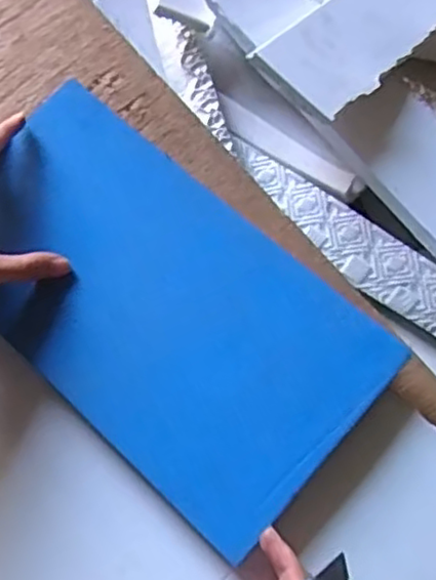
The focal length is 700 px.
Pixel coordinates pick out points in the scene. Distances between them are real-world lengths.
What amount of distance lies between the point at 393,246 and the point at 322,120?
10.3 cm

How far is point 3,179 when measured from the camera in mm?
448

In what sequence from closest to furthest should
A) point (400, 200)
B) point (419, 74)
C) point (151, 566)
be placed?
point (151, 566), point (400, 200), point (419, 74)

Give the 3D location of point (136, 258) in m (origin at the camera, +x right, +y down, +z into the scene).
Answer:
(-0.050, -0.020, 0.431)

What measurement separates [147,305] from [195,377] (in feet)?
0.171

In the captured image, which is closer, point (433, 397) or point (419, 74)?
point (433, 397)

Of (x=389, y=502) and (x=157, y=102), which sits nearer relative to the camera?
(x=389, y=502)

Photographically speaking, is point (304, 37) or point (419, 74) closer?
point (304, 37)

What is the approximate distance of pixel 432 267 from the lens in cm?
48.9

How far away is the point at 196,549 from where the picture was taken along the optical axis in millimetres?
396

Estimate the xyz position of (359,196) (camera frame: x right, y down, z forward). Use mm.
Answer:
(104, -69, 509)

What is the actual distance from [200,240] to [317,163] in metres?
0.134

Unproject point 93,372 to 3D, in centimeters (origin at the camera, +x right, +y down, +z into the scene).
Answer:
(-7.3, 4.8, 42.1)

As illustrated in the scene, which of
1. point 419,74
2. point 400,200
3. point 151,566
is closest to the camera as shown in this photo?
point 151,566

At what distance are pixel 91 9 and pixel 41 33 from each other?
0.138ft

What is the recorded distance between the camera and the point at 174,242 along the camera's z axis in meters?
0.432

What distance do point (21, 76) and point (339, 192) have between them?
248 mm

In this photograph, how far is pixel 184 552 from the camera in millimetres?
396

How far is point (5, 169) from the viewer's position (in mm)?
450

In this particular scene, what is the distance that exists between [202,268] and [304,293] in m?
0.063

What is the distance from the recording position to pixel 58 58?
1.668ft

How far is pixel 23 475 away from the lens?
40.6 centimetres

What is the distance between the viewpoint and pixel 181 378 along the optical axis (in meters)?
0.418
